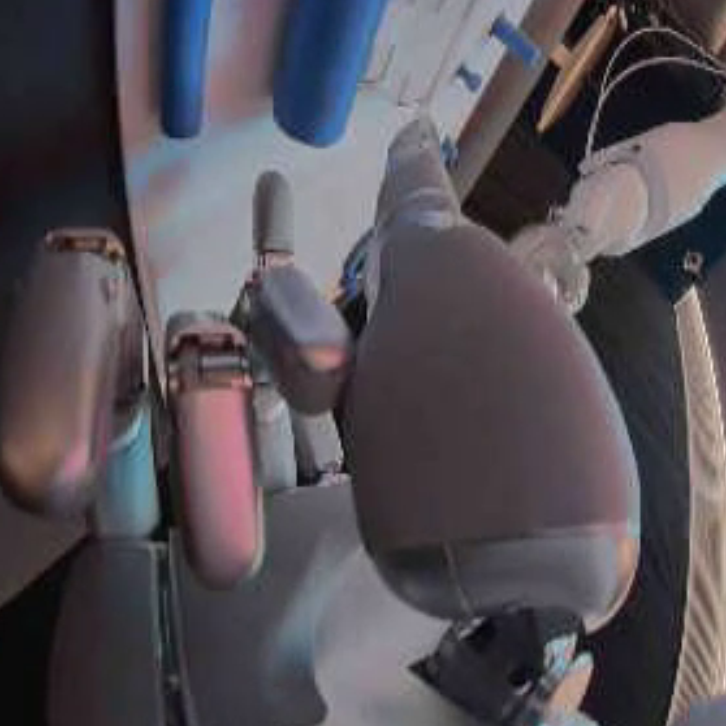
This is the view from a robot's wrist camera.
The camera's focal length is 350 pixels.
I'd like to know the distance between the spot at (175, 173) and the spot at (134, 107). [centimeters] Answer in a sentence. Measured point to point, the spot at (175, 173) and the spot at (134, 107) are 3.4 centimetres apart.
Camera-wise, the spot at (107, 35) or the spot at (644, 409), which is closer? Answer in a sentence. In the comparison between the spot at (107, 35) and the spot at (644, 409), the closer to the camera is the spot at (107, 35).
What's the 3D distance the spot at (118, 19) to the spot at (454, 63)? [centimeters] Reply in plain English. Straight-line distance, the spot at (118, 19) to the spot at (454, 63): 23.2 centimetres.
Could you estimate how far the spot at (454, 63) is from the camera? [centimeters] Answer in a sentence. The distance from the camera to the spot at (454, 63) is 21.5 centimetres.
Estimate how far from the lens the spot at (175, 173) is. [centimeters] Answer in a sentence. From the look of it, the spot at (175, 173) is 11.8 centimetres from the camera.
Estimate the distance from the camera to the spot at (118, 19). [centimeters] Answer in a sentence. The spot at (118, 19) lies at roughly 6.2 centimetres from the camera.
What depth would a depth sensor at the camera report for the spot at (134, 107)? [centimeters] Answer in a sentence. The camera is separated from the spot at (134, 107) by 8.5 centimetres.
